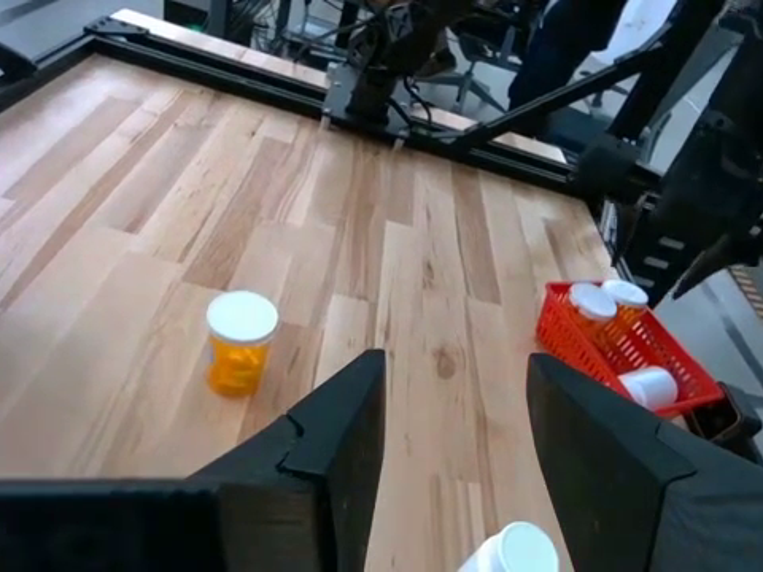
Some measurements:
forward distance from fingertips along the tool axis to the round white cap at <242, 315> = 0.215 m
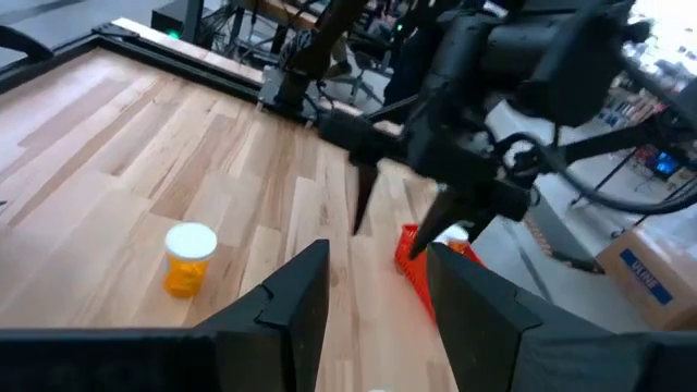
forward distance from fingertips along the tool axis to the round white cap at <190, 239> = 0.201 m
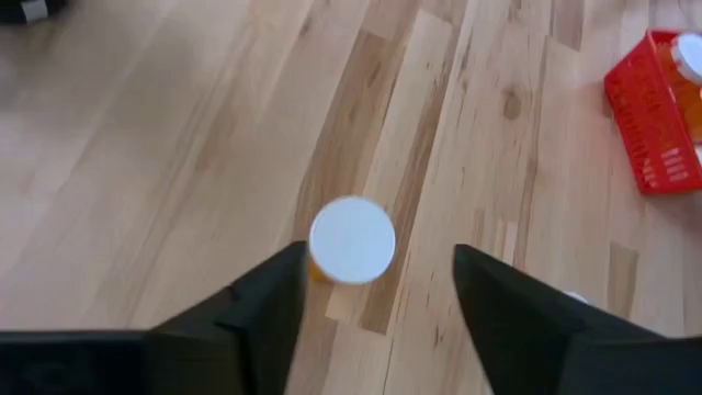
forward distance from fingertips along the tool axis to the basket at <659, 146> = 0.214 m
